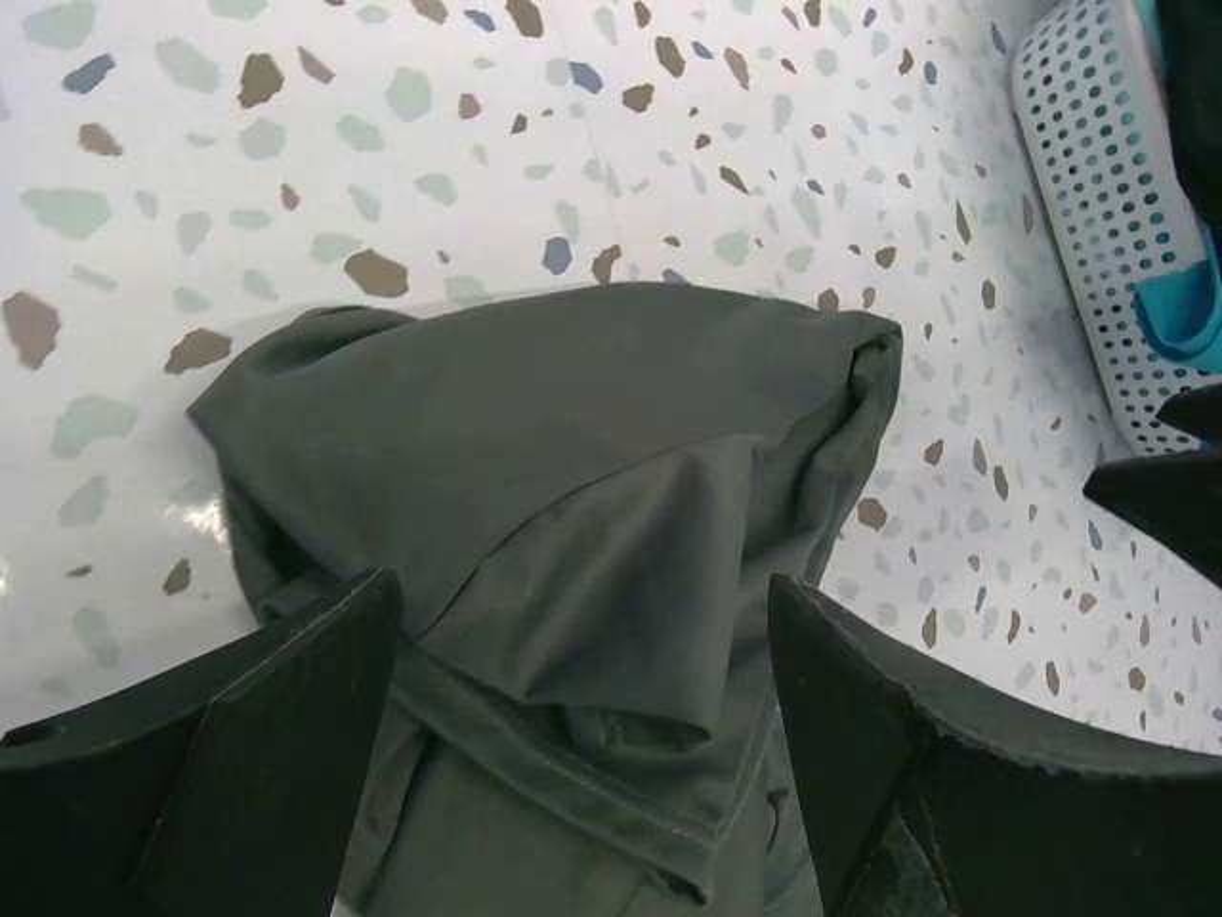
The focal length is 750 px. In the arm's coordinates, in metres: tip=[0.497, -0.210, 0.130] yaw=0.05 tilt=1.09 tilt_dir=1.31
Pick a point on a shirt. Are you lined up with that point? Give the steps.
Shirt: pixel (573, 478)
Going straight down, the gripper lands at: (447, 587)
Offset right in the picture ≈ 0.041 m
Offset up in the picture ≈ 0.036 m
Picture right, in the arm's axes = (cos(yaw), sin(yaw)) = (cos(0.05), sin(0.05)) = (0.999, 0.050)
Picture up, in the arm's axes = (-sin(yaw), cos(yaw)) = (-0.050, 0.999)
Move = offset right × picture right + offset up × picture up = 0.041 × (0.999, 0.050) + 0.036 × (-0.050, 0.999) = (0.039, 0.038) m
Target = tip + move = (0.497, -0.210) + (0.039, 0.038) = (0.536, -0.172) m
Distance to move = √(0.039² + 0.038²) = 0.054 m
Lined up (within 0.02 m)? 0.054 ≥ 0.02, so no
